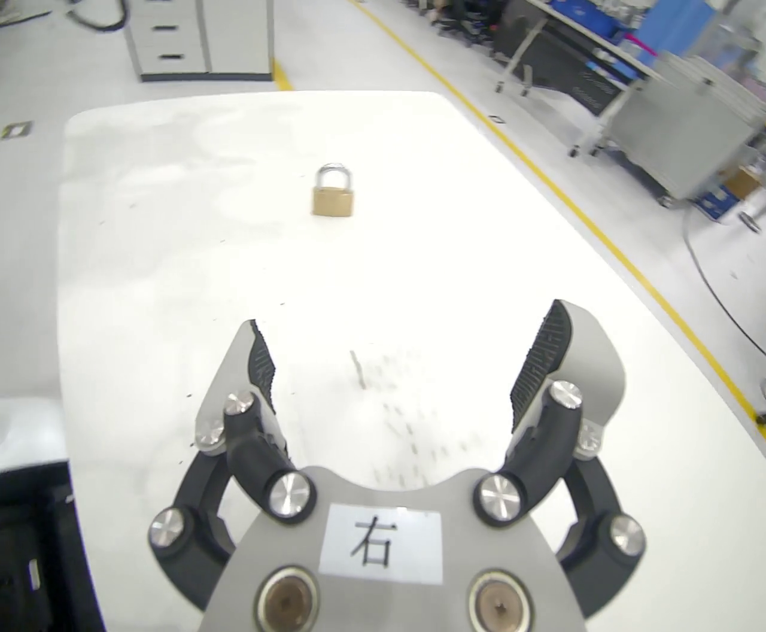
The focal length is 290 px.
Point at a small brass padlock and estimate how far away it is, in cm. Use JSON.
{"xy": [334, 194], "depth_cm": 30.4}
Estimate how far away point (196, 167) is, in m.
0.320
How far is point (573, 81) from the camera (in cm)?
236.2
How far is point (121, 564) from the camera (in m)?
0.147
